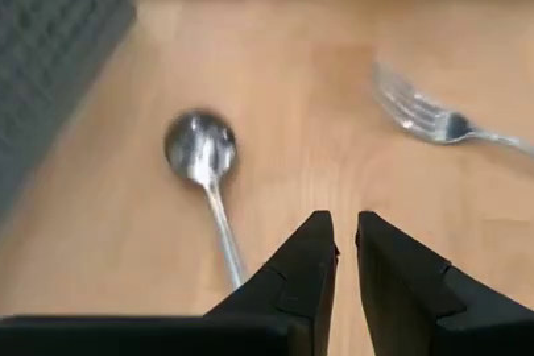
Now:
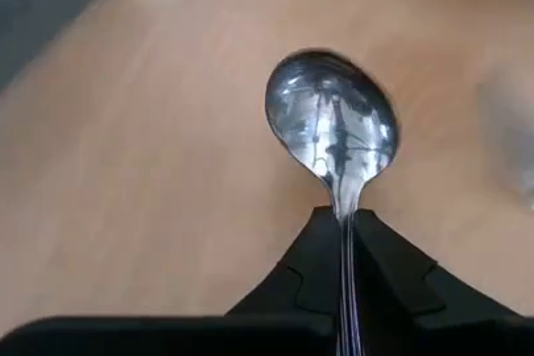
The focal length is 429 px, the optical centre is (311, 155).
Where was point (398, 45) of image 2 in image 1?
[329, 48]
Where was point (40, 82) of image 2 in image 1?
[95, 104]
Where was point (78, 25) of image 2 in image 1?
[112, 62]
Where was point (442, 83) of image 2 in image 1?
[358, 71]
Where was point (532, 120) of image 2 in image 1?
[417, 89]
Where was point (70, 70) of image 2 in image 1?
[113, 93]
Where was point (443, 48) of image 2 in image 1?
[360, 46]
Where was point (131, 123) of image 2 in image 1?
[159, 123]
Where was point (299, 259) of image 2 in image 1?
on the gripper
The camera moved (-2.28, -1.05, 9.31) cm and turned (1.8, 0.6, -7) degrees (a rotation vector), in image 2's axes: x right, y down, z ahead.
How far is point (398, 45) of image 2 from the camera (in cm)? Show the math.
Same point in image 1: (329, 48)
Lens distortion: small
With the camera's turn undone = (329, 48) rotated by (-1.8, -0.6, 7) degrees = (336, 65)
Shift in x = 336 - 398 = -62 px
Pixels from centre = 336 - 311 = 25 px
Depth = (focal length * move right - pixels from centre * move ahead) / shift = (429 * (-2.28) - 25 * 9.31) / (-62) = (-978.12 - 232.75) / (-62) = -1210.87 / (-62) = 19.5 cm
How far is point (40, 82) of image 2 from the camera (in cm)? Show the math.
Same point in image 1: (95, 104)
Lens distortion: small
With the camera's turn undone = (95, 104) rotated by (-1.8, -0.6, 7) degrees = (97, 91)
Shift in x = 97 - 40 = 57 px
Pixels from centre = 97 - 311 = -214 px
Depth = (focal length * move right - pixels from centre * move ahead) / shift = (429 * (-2.28) - (-214) * 9.31) / 57 = (-978.12 - (-1992.34)) / 57 = 1014.22 / 57 = 17.8 cm
